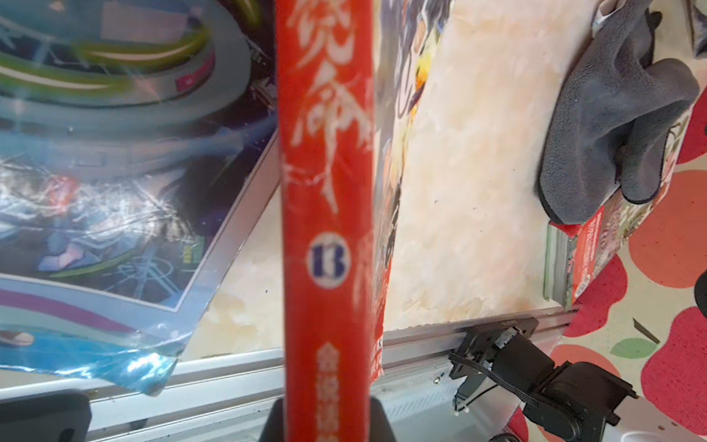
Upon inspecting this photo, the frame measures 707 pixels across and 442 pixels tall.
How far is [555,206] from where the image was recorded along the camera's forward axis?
1.368ft

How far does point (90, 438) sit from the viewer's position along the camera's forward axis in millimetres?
227

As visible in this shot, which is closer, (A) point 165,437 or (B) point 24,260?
(B) point 24,260

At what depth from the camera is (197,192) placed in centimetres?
18.7

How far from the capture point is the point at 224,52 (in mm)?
163

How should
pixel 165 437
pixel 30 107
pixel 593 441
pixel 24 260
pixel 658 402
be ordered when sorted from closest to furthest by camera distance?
pixel 30 107 < pixel 24 260 < pixel 165 437 < pixel 593 441 < pixel 658 402

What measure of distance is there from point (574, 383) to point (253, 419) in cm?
37.8

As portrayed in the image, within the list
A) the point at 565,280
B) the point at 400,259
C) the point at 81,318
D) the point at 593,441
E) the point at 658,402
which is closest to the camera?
the point at 81,318

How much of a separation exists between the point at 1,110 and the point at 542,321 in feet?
2.389

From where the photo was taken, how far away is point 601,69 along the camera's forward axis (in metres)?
0.346

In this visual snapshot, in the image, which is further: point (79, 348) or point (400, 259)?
point (400, 259)

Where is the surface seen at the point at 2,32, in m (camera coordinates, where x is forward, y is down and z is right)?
(0.115, -0.055, -0.109)

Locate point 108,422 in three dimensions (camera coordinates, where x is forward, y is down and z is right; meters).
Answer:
(0.230, 0.105, -0.138)

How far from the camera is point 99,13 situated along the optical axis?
0.421 feet

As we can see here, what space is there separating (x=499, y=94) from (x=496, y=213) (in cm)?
12.7

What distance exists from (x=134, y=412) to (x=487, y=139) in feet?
0.989

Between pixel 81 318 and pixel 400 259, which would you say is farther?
pixel 400 259

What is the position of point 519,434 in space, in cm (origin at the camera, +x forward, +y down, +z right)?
(86.6, 38.8, 32.2)

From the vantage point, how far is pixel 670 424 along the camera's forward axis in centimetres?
45.5

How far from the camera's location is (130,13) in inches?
5.26

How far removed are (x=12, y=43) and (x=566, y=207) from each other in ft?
1.441

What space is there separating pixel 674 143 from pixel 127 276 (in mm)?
666

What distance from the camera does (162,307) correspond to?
208mm
